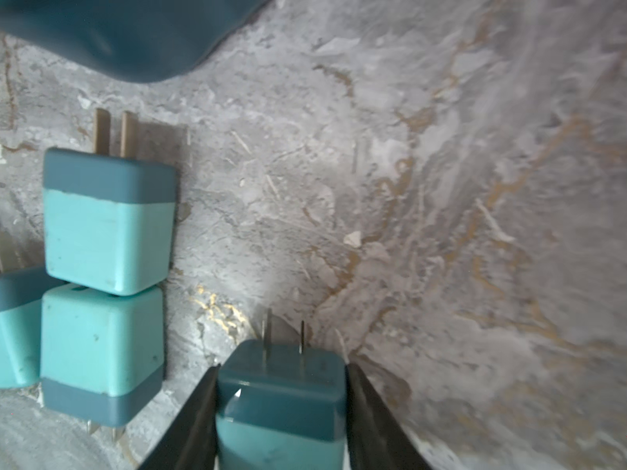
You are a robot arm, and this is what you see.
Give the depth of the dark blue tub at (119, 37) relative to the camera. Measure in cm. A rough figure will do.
7 centimetres
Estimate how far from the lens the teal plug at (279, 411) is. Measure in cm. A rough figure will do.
8 centimetres
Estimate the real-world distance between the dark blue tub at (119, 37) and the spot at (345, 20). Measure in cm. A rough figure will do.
7 centimetres
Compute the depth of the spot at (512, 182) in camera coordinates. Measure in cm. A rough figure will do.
9 centimetres
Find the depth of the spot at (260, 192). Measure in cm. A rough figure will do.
10 centimetres
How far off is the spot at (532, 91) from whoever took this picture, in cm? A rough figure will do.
9 centimetres
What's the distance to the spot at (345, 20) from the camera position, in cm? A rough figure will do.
9 centimetres
